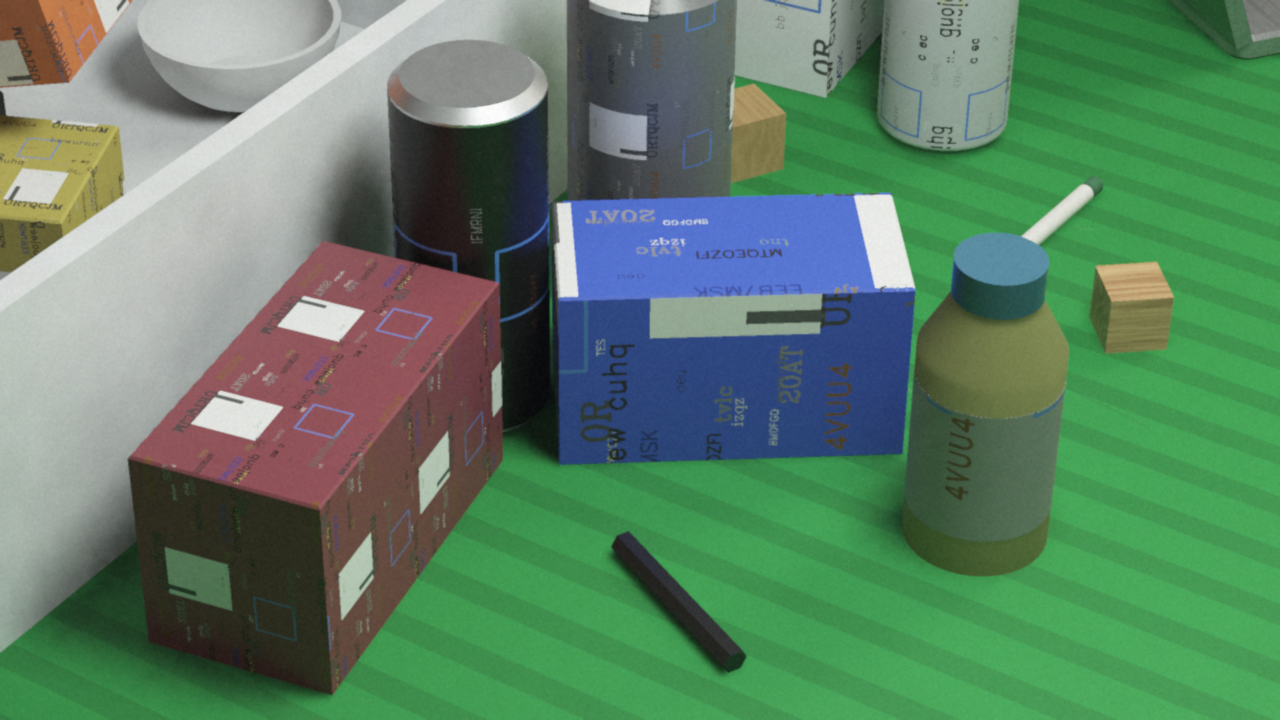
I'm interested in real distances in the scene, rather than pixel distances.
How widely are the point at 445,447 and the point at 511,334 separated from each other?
0.059m

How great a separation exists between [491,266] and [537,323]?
36 millimetres

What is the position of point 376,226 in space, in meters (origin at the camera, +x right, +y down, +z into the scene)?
(-0.094, -0.048, 1.040)

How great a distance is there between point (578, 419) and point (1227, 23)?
15.33 inches

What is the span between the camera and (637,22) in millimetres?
1001

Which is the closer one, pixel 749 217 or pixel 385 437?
pixel 385 437

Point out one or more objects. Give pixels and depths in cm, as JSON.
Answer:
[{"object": "bowl", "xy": [236, 42], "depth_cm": 122.5}, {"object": "bottle", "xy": [986, 413], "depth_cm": 92.5}]

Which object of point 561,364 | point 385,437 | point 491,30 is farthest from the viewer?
point 491,30

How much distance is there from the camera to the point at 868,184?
3.805 ft

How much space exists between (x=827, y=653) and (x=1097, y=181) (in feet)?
0.981

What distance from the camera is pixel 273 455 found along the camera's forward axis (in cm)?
88.9

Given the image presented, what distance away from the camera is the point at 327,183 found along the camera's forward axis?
3.293ft

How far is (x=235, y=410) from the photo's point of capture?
907mm

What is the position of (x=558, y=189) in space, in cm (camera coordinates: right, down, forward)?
(-3.2, -6.7, 114.8)

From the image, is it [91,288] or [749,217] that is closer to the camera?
[91,288]

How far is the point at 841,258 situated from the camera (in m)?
0.990

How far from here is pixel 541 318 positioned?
3.300 ft

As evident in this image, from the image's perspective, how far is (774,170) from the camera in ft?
3.828
